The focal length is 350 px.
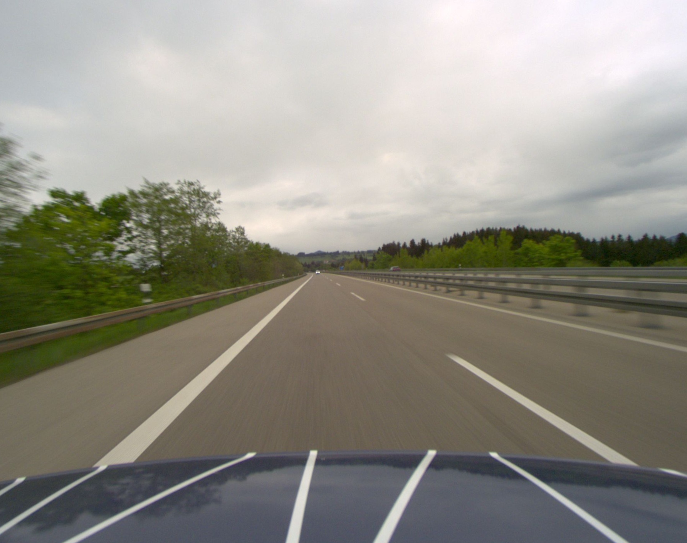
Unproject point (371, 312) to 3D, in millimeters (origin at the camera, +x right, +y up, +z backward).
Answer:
(970, -1548, -13248)

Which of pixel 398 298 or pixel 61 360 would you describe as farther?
pixel 398 298

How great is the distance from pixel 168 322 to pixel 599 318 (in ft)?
44.1

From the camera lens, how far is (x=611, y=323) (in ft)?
30.9

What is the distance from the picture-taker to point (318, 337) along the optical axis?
8.76 m

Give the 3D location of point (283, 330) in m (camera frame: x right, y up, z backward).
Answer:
(-1.74, -1.68, -9.77)

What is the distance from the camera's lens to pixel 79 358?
723 centimetres

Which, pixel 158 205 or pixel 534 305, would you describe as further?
pixel 158 205

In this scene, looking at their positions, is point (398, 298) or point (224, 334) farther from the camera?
point (398, 298)

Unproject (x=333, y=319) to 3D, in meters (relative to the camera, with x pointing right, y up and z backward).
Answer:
(-0.39, -1.61, -11.77)

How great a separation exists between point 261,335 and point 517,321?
723 centimetres

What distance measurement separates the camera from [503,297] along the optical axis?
16.6m

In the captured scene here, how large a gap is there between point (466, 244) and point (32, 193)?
206 ft

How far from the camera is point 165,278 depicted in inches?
1145

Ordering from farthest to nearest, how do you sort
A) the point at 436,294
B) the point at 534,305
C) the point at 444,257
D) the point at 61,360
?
the point at 444,257
the point at 436,294
the point at 534,305
the point at 61,360

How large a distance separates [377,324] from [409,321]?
101 cm

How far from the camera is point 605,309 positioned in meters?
9.04

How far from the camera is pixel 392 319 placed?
11.2 m

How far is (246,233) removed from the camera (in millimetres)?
52220

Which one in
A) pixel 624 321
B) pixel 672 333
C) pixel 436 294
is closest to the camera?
pixel 672 333

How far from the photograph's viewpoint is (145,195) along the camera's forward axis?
958 inches

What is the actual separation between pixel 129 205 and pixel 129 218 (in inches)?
147

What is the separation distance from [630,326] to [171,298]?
2265 centimetres
